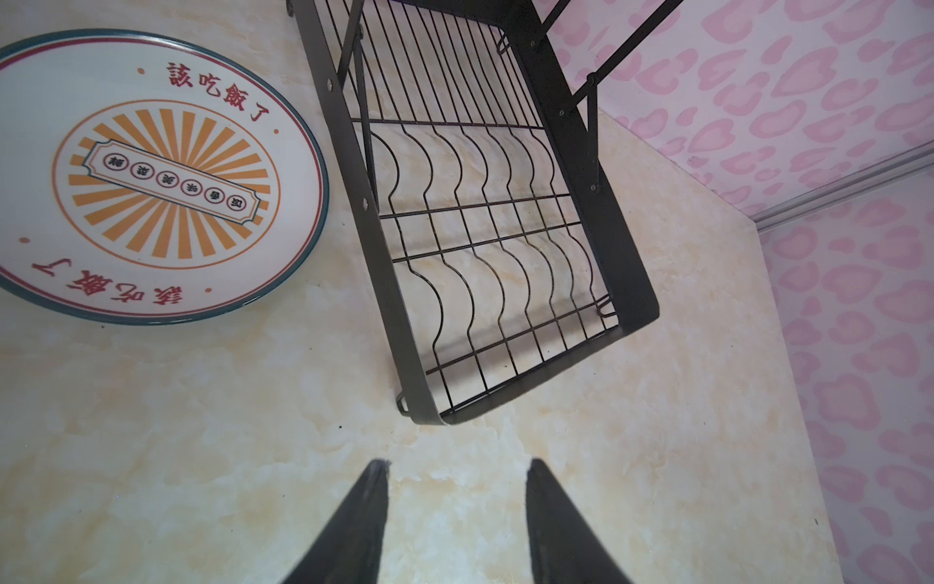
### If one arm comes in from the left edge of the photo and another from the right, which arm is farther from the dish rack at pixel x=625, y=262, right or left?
Left

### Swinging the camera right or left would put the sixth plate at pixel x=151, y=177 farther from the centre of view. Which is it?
Right

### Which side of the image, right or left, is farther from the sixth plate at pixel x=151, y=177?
Right

